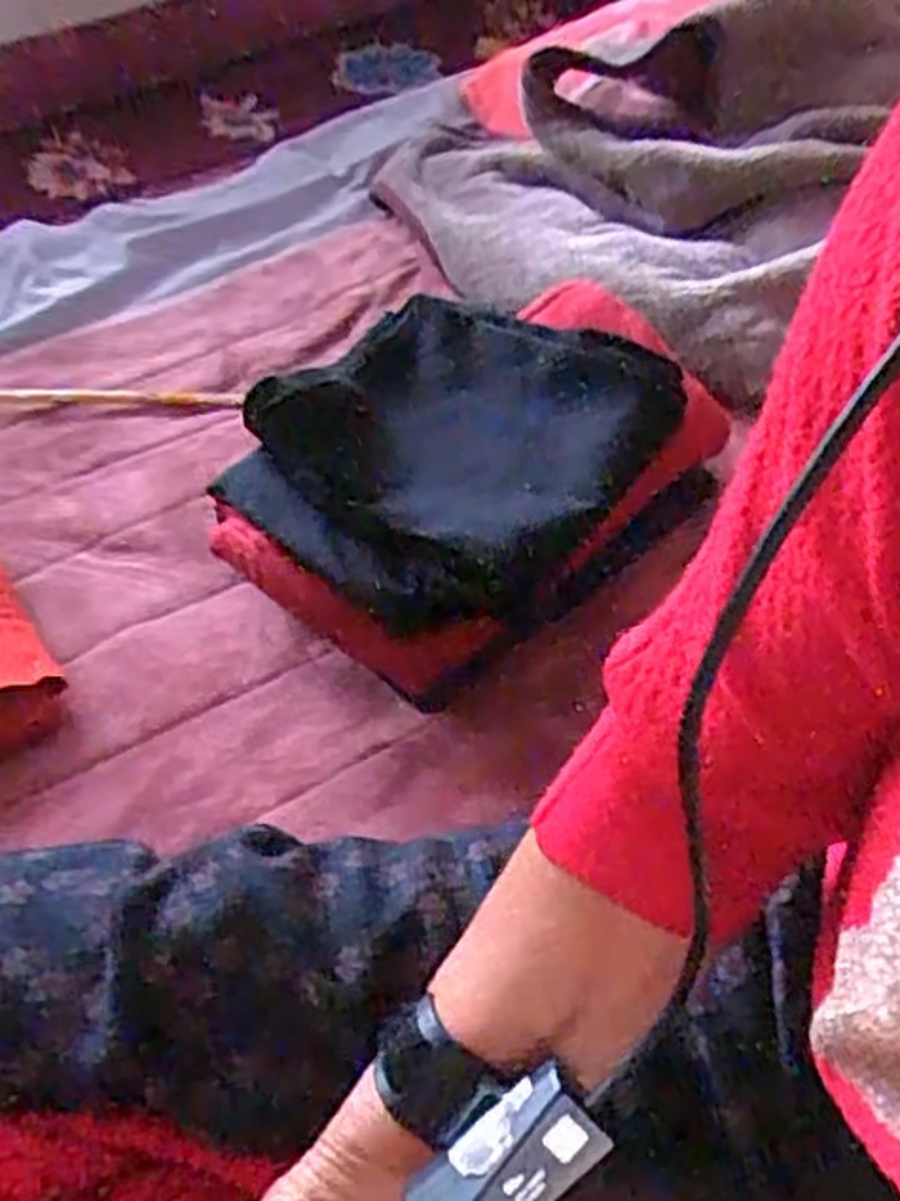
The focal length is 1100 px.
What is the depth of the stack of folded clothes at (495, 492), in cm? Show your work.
Edge pixels: (275, 604), (645, 319)
Physical size ≈ 34.1 cm
Apparent size = √((645 - 275)² + (604 - 319)²) = 467 px
Distance from the camera = focal length × physical size / apparent size = 1100 × 34.1 / 467 = 80.3 cm
